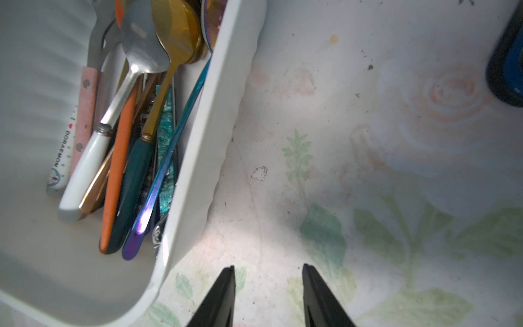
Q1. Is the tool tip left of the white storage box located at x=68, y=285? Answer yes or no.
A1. no

